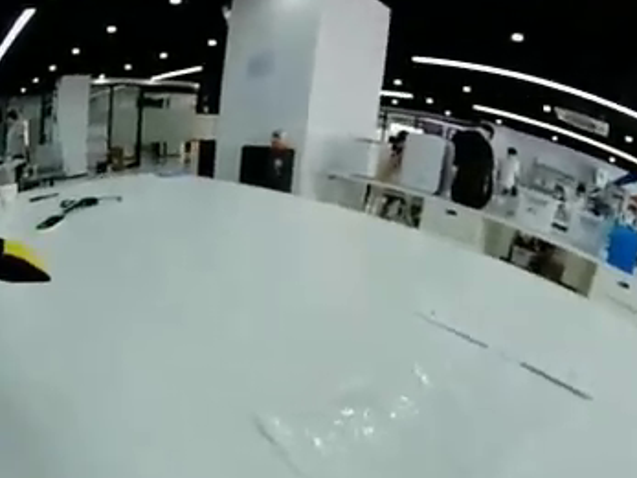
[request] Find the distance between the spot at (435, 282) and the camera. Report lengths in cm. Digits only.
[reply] 71.8
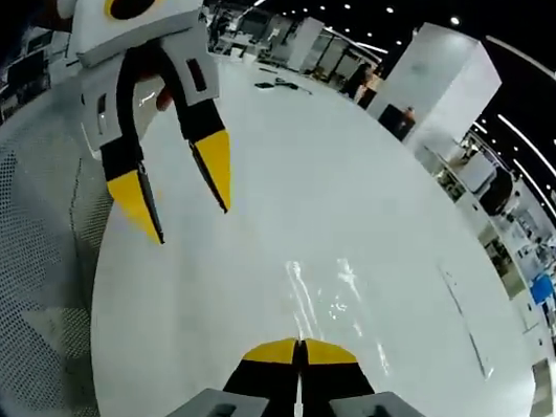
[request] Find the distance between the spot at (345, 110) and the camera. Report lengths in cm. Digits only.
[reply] 105.0
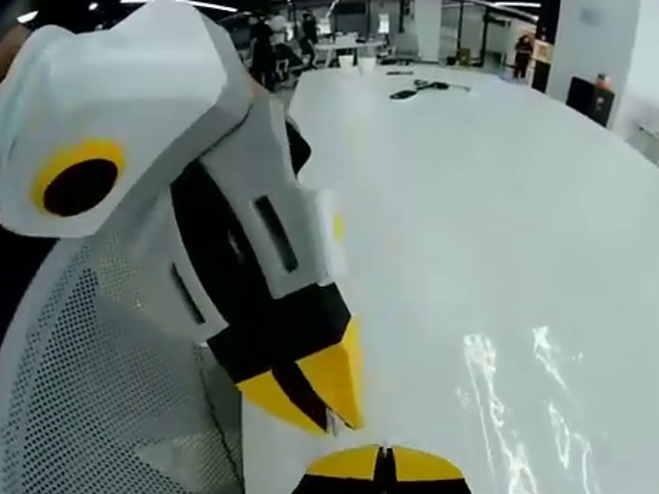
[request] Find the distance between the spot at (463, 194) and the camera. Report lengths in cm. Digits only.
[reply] 37.3
